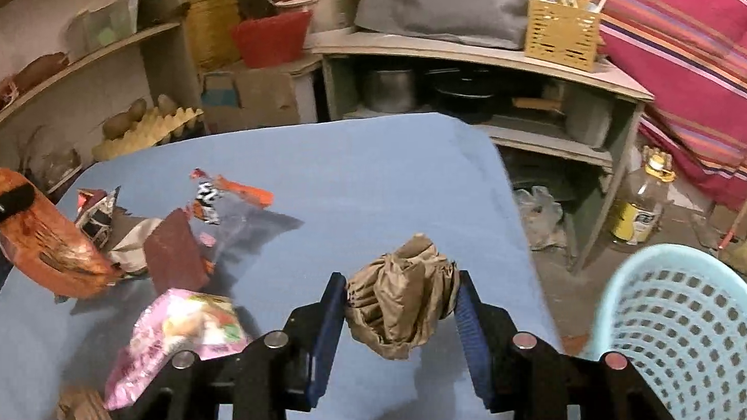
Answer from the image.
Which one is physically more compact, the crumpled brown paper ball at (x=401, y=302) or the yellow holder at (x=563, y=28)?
The crumpled brown paper ball
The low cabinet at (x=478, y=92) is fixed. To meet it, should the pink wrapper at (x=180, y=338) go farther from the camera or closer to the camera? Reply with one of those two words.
Farther
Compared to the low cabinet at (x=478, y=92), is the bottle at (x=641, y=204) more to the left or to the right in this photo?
Right
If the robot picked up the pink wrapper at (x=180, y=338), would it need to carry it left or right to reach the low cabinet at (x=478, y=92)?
Right
